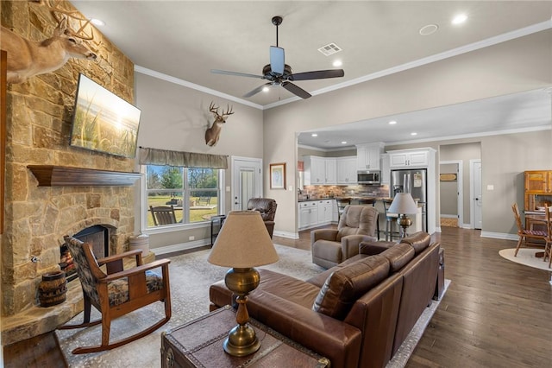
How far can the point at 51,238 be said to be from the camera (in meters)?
2.65

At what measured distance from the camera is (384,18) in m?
3.19

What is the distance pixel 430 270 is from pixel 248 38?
12.2 ft

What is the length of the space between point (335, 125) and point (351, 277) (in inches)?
173

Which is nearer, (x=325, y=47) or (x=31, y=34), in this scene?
(x=31, y=34)

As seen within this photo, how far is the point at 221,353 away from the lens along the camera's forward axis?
1.24 meters

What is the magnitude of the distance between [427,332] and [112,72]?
17.0 feet

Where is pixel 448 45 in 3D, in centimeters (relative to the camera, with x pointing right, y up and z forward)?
(261, 209, 375)

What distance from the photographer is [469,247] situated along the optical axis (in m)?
5.50

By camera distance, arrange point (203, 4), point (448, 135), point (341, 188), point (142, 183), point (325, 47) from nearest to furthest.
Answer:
1. point (203, 4)
2. point (325, 47)
3. point (142, 183)
4. point (448, 135)
5. point (341, 188)

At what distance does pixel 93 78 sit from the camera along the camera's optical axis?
11.0 feet

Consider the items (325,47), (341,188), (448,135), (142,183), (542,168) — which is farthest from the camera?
(341,188)

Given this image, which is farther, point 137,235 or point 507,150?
point 507,150

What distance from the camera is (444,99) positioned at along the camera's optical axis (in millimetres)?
4020

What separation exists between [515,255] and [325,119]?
450 centimetres

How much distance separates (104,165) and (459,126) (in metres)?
7.66

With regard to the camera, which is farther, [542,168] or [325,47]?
[542,168]

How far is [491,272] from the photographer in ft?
12.8

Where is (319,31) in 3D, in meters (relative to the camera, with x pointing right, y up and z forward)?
(0.61, 2.12, 3.46)

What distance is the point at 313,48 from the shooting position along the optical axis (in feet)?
12.8

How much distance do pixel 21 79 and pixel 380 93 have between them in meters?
4.99

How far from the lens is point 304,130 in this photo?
236 inches

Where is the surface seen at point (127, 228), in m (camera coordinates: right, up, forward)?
(-2.44, -0.73, 4.09)
